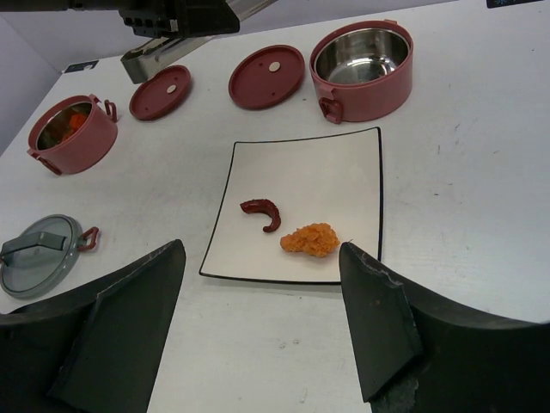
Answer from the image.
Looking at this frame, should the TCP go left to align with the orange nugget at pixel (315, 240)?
no

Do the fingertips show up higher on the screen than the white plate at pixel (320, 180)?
no

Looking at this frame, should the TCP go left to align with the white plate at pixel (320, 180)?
no

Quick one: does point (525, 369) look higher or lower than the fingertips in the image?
lower

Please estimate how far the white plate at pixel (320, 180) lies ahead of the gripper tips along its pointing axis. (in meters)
about 0.235 m

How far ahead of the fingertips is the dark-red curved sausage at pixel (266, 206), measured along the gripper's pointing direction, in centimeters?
about 20.0 cm

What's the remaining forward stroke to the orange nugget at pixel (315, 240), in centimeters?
about 12.8 cm

